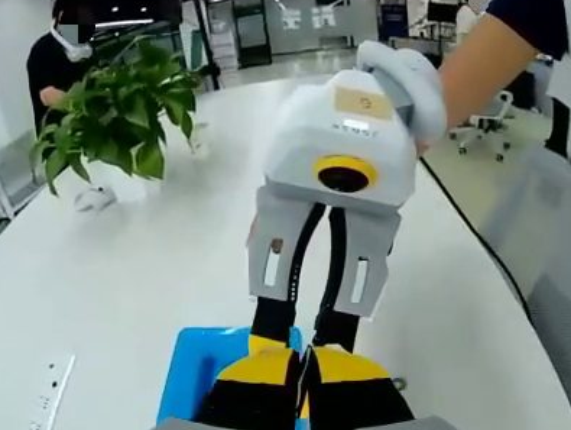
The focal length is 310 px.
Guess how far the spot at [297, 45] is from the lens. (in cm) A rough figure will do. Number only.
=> 568
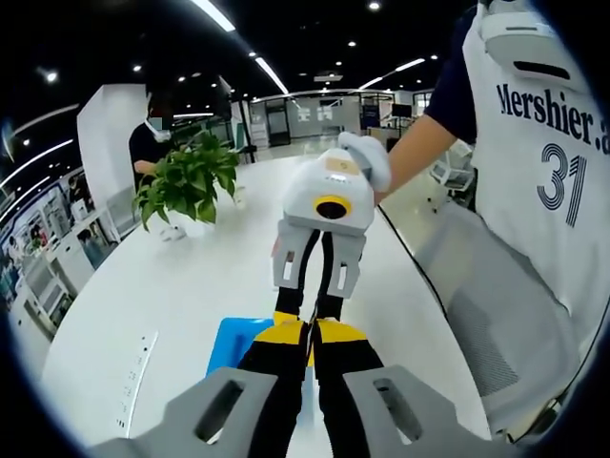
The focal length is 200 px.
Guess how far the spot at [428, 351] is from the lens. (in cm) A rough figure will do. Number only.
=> 24
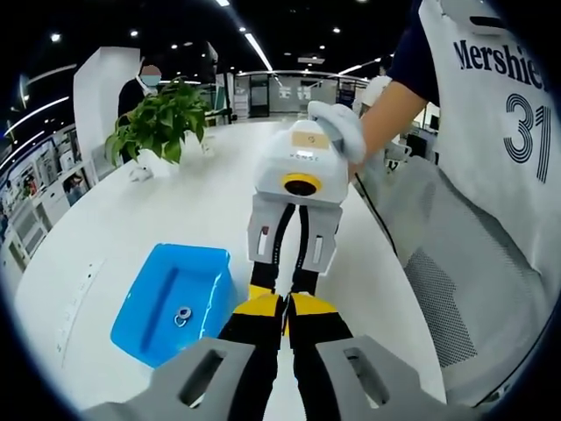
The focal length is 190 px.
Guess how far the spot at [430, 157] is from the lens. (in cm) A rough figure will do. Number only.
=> 282
